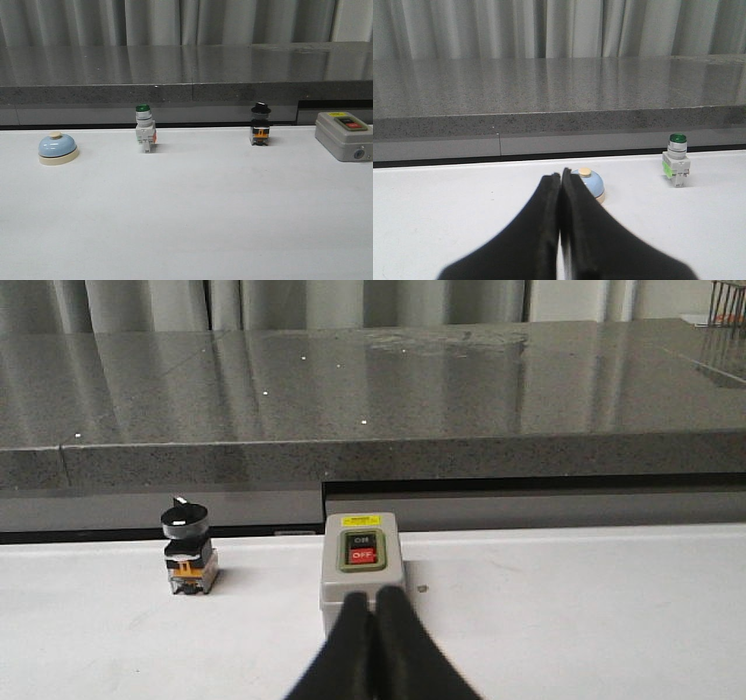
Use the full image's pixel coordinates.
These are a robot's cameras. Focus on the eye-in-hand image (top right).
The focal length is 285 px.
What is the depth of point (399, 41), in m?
1.056
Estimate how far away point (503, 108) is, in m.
0.533
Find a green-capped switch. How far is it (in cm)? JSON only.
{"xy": [676, 167], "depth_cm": 44.6}
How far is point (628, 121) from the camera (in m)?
0.529
